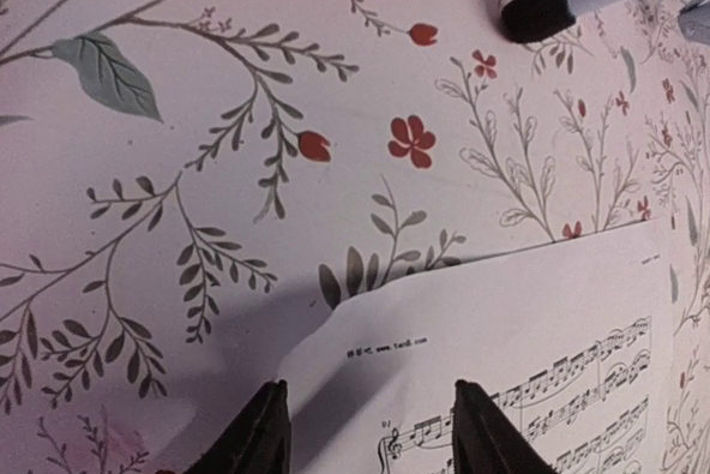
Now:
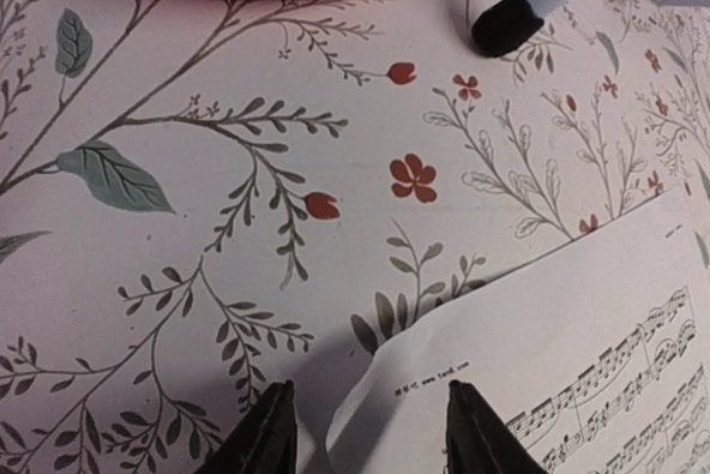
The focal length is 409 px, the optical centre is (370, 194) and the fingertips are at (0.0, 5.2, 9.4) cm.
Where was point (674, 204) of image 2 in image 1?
[657, 234]
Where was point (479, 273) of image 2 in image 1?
[456, 251]
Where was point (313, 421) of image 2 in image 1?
[259, 365]
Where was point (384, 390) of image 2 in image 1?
[336, 348]
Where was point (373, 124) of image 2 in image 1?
[384, 77]
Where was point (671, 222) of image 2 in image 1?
[650, 250]
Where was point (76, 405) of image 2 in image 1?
[20, 303]
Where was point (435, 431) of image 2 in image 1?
[381, 402]
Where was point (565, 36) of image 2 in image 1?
[590, 42]
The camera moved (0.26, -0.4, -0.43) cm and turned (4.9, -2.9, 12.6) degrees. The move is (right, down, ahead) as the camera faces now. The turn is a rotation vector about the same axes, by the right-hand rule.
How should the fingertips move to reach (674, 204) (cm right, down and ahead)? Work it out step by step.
Match in image 1: (657, 234)
Lens distortion: too large to triangulate
Depth ≈ 17.3 cm
Right of the camera ≈ 15.9 cm
Down from the camera ≈ 0.5 cm
From the fingertips = (right, down, depth) - fingertips = (15.9, 0.5, 17.3) - (0.0, 5.2, 9.4) = (15.9, -4.7, 7.9) cm
If I closed now, would that point be between the fingertips? no
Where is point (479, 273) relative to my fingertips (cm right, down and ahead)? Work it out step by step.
Match in image 1: (456, 251)
Lens distortion: too large to triangulate
Depth ≈ 12.7 cm
Right of the camera = (x - centre x) * depth / focal length = (479 - 370) * 12.7 / 409 = 3.4 cm
Down from the camera = (y - centre y) * depth / focal length = (273 - 194) * 12.7 / 409 = 2.5 cm
From the fingertips = (right, down, depth) - fingertips = (3.4, 2.5, 12.7) - (0.0, 5.2, 9.4) = (3.4, -2.7, 3.3) cm
If I closed now, would that point be between the fingertips? no
